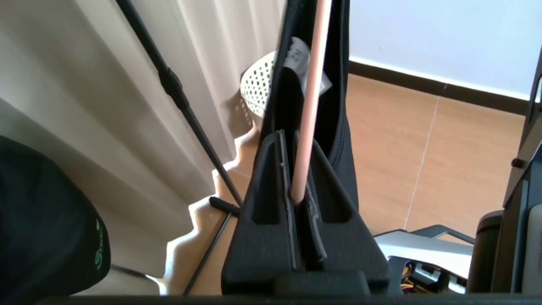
<question>Estimate the camera's range to the spot at x=119, y=134. Tell me briefly.</question>
<answer>Estimated at 67.6 cm.</answer>
<question>Estimate the camera's range to the spot at x=389, y=59. Tell me briefly.</question>
<answer>Estimated at 144.3 cm.</answer>
<question>Estimate the camera's range to the spot at x=191, y=190. Tell me briefly.</question>
<answer>Estimated at 107.5 cm.</answer>
